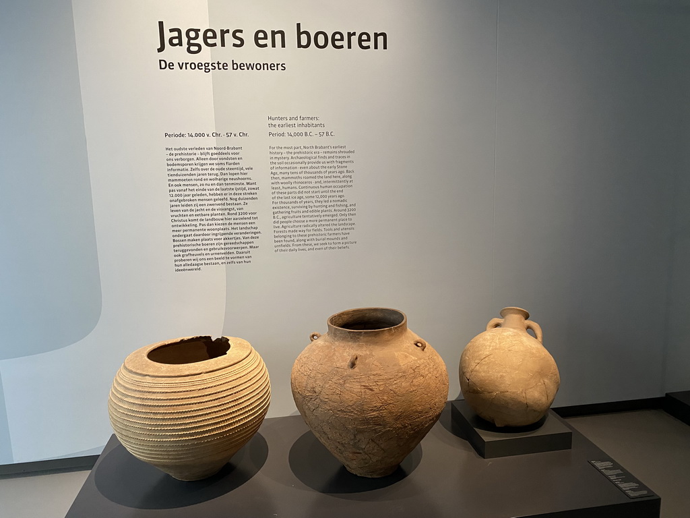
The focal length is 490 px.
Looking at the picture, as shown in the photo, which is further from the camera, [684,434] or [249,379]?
[684,434]

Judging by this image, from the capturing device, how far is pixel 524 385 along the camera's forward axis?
1.68 meters

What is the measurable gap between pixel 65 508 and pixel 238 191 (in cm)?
145

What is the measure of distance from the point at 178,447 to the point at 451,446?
3.17ft

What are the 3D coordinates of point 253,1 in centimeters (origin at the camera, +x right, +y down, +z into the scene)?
(-36, -101, 193)

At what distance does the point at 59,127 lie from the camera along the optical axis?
1.93m

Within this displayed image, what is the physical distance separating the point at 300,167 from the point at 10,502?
1.81m

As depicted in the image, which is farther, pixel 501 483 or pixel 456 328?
pixel 456 328

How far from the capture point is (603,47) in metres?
2.19

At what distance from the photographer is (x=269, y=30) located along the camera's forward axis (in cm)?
196

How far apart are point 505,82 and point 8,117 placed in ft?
6.63

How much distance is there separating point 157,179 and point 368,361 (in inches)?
46.2

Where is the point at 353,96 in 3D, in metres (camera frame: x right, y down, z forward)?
(0.03, -0.68, 2.06)

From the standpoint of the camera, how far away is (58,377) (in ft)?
6.82

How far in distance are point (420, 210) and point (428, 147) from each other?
0.89 feet

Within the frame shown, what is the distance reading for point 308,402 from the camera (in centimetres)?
151

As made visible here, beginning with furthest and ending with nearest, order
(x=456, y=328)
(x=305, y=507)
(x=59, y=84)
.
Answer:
(x=456, y=328), (x=59, y=84), (x=305, y=507)

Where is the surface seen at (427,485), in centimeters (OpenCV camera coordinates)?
(27, 73, 160)

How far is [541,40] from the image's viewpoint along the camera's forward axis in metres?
2.14

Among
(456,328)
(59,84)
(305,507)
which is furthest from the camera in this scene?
(456,328)

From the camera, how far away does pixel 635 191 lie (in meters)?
2.34

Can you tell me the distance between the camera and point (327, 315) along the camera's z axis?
85.9 inches
